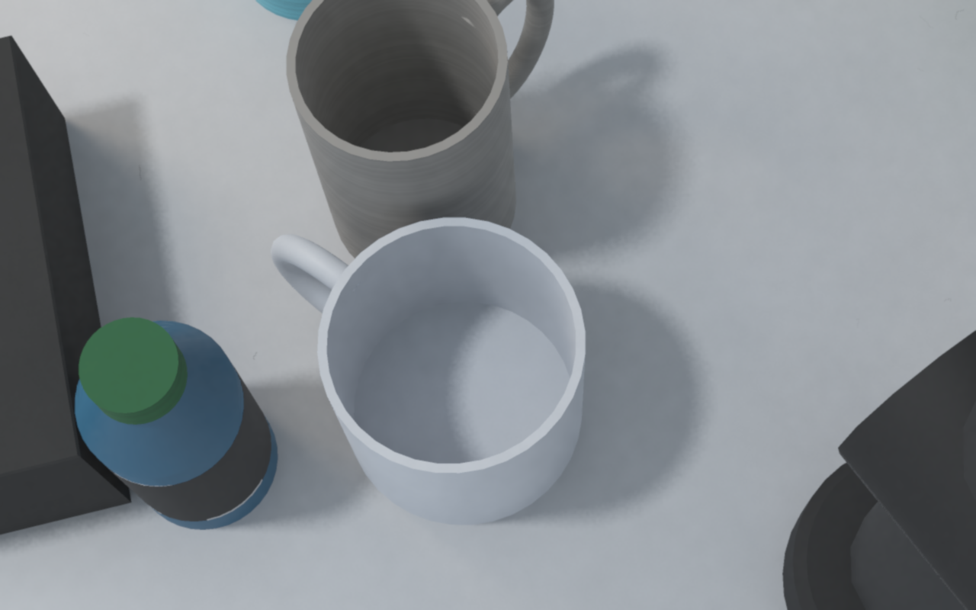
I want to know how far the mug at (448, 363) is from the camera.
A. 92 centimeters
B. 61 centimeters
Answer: B. 61 centimeters
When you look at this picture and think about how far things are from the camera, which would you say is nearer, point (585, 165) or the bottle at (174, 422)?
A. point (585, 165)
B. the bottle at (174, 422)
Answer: B. the bottle at (174, 422)
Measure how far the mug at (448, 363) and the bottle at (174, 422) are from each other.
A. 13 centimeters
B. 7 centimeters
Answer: A. 13 centimeters
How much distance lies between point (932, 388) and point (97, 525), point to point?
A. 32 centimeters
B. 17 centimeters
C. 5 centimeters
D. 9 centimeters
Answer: A. 32 centimeters
